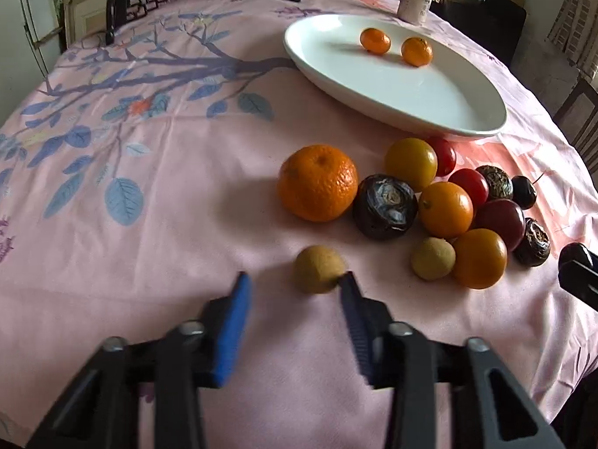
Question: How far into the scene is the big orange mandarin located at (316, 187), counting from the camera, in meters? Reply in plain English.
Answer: The big orange mandarin located at (316, 187) appears at a camera distance of 0.14 m.

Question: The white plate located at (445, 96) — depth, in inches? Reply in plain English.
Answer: In camera coordinates, the white plate located at (445, 96) has a depth of 10 in.

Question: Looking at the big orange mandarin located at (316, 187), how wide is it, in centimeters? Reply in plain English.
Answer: The big orange mandarin located at (316, 187) is roughly 4 cm across.

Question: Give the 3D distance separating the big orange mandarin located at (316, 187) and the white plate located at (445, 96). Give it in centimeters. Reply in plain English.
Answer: The distance of the big orange mandarin located at (316, 187) from the white plate located at (445, 96) is about 23 cm.

